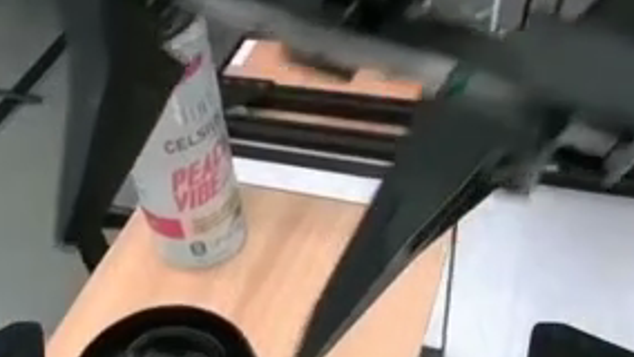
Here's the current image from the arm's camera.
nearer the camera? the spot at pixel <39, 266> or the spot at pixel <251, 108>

The spot at pixel <251, 108>

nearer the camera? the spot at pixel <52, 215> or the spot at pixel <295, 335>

The spot at pixel <295, 335>

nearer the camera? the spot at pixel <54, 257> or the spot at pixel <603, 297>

The spot at pixel <603, 297>

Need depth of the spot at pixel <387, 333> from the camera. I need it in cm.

Around 38.8 centimetres

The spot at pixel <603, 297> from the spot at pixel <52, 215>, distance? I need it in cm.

Around 163.6 centimetres

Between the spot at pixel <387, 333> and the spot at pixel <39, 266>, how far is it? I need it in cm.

Around 158.6 centimetres

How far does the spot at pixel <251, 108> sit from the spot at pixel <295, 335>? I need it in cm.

Around 41.8 centimetres

